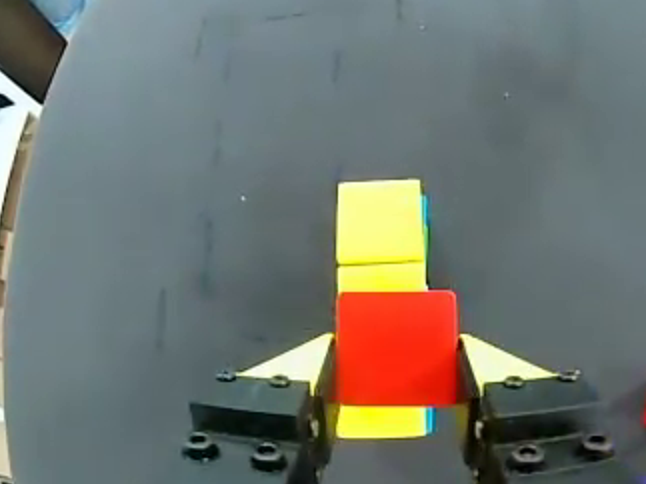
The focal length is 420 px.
Q: What's the range from the camera to the red cube @ 397,345?
1. 2.1 in
2. 4.1 in
A: 2
Q: What's the distance from my viewpoint to the spot at 207,101?
1. 21.7 in
2. 11.4 in
A: 2
Q: farther from camera: the spot at 199,11 or the yellow cubes @ 377,225?
1. the spot at 199,11
2. the yellow cubes @ 377,225
A: 1
Q: i need the depth for the spot at 77,105
1. 4.7 in
2. 7.7 in
3. 12.8 in
A: 3
Q: Let me know the depth of the spot at 209,361.
1. 9.6 in
2. 34.1 in
3. 14.6 in
4. 22.3 in
A: 1
Q: How far away from the viewer does the spot at 209,161 sit?
1. 6.1 in
2. 3.4 in
3. 10.9 in
4. 19.5 in
A: 3
Q: From this vantage point, how far off is the spot at 137,451?
1. 4.8 in
2. 9.5 in
A: 2
Q: How far would I have to move to get from the spot at 199,11 to the red cube @ 397,345 in a straight line?
1. 13.2 in
2. 3.2 in
3. 6.6 in
4. 1.6 in
A: 1
